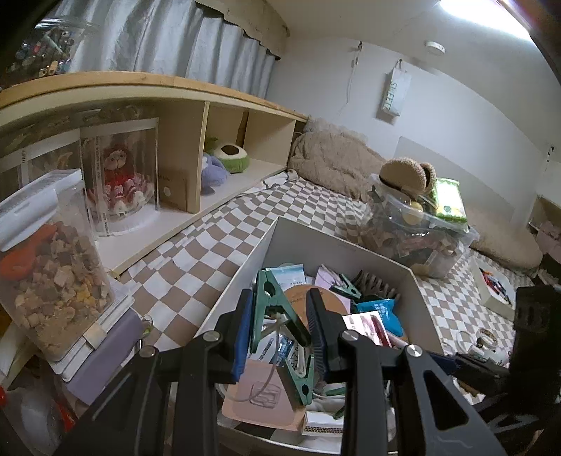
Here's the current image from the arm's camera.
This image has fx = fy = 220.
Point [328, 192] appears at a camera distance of 37.1 in.
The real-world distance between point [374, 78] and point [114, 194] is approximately 55.1 in.
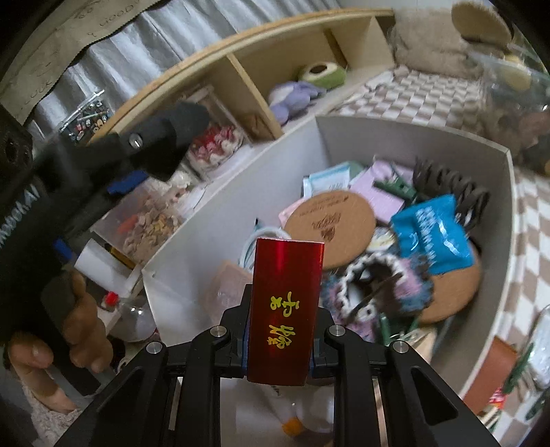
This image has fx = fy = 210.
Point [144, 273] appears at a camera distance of 7.7 in.
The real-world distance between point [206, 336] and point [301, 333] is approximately 1.5 in.
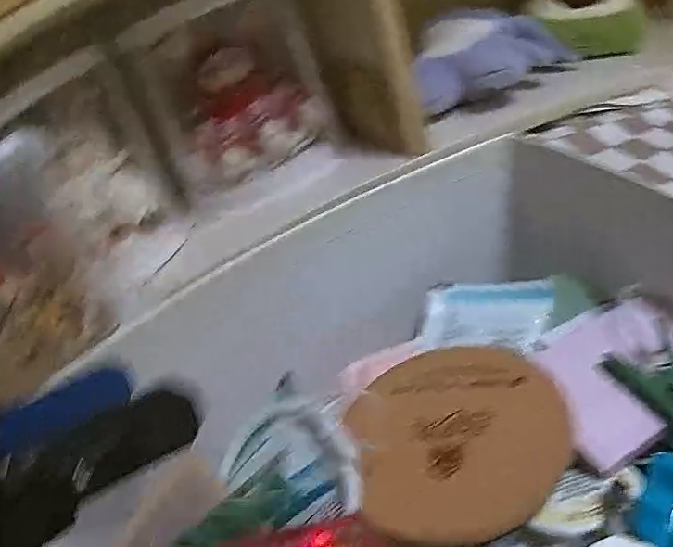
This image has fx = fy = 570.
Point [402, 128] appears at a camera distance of 20.1 in.
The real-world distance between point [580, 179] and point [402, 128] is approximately 10.3 in.
